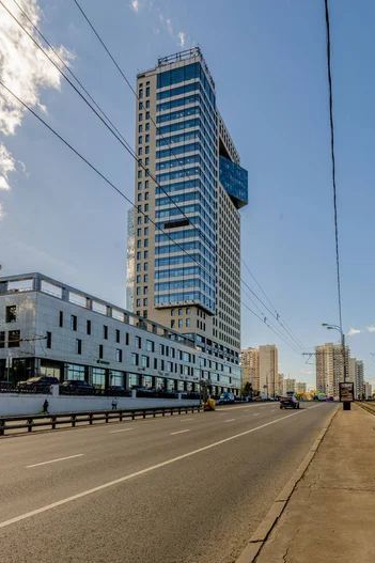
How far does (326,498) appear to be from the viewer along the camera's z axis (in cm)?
712

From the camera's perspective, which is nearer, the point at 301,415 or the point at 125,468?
the point at 125,468

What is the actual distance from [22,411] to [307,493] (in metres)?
33.9

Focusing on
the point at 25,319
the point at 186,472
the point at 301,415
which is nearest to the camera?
the point at 186,472

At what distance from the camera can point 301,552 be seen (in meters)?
4.66

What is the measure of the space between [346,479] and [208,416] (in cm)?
2758

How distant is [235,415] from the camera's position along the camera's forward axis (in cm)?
3532

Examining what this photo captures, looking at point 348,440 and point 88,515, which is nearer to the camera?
point 88,515

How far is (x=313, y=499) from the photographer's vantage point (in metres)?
7.07

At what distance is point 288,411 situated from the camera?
40273 millimetres

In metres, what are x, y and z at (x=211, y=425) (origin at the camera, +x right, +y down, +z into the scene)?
(1.17, 7.19, 23.69)

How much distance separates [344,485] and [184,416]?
1184 inches

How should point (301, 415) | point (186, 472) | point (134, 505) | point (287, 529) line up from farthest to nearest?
point (301, 415)
point (186, 472)
point (134, 505)
point (287, 529)

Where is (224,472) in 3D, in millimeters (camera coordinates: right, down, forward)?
(775, 3975, 9859)

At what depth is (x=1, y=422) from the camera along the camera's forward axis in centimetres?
2068

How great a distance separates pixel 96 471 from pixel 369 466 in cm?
580

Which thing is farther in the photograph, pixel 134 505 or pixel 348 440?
pixel 348 440

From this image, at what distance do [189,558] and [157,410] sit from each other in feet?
109

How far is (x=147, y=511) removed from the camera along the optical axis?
21.7 feet

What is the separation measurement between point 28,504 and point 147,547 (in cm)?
269

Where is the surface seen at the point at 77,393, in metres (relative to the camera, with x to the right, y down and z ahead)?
(-10.31, 10.57, 45.10)

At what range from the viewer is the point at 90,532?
5556 mm

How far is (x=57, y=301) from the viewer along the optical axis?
53.3m
